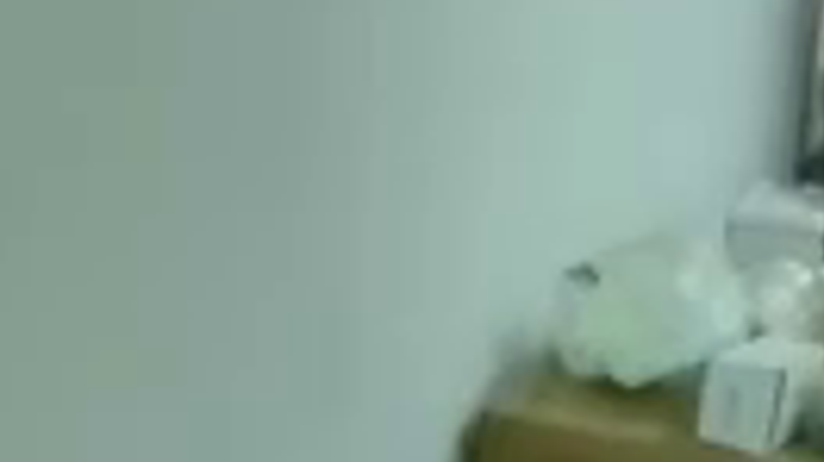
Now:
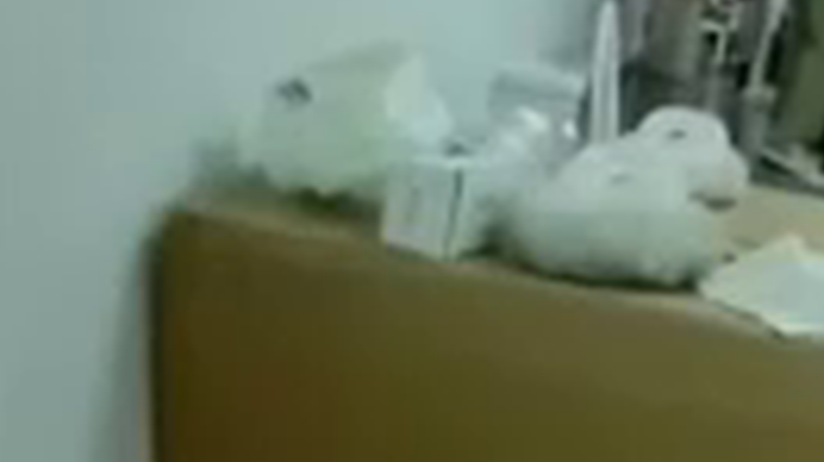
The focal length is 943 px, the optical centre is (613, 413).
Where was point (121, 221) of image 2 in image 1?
[431, 429]
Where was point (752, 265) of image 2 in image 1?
out of view
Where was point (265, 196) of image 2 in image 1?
[565, 389]
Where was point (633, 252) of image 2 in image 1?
out of view
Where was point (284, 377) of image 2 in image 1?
out of view
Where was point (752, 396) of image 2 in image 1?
out of view
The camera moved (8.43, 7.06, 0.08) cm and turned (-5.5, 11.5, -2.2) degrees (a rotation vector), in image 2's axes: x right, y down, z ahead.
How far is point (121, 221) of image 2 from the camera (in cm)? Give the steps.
Match in image 1: (431, 429)
Lens distortion: too large to triangulate
Depth by eye ~ 56.1 cm
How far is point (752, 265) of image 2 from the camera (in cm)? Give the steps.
Match in image 1: out of view, so can't triangulate
Depth by eye ~ 64.3 cm
